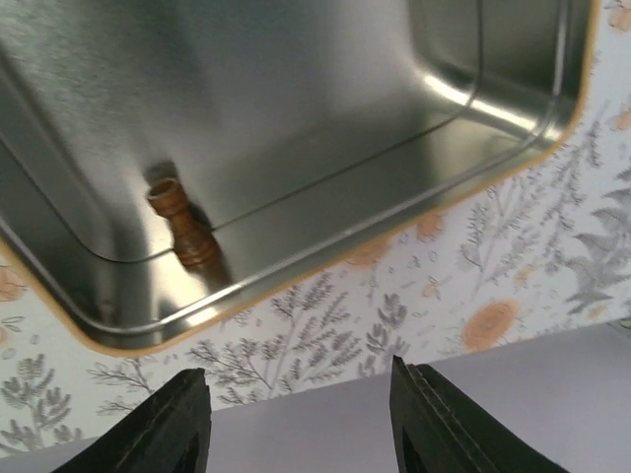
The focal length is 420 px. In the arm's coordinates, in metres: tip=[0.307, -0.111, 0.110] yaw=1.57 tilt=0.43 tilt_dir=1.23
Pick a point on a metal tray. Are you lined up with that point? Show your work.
Metal tray: at (328, 112)
Going straight down, the gripper lands at: (211, 198)
Gap right in the image ≈ 0.054 m
Gap up in the image ≈ 0.028 m
Image right, in the arm's axes = (cos(yaw), sin(yaw)) = (cos(1.57), sin(1.57)) = (0.001, 1.000)
Image up, in the arm's axes = (-sin(yaw), cos(yaw)) = (-1.000, 0.001)
Move = gap right × image right + gap up × image up = 0.054 × (0.001, 1.000) + 0.028 × (-1.000, 0.001) = (-0.028, 0.054) m
Goal = tip + move = (0.307, -0.111) + (-0.028, 0.054) = (0.279, -0.057) m
Distance to move = √((-0.028)² + 0.054²) = 0.061 m
Lined up (within 0.02 m)? 0.061 ≥ 0.02, so no
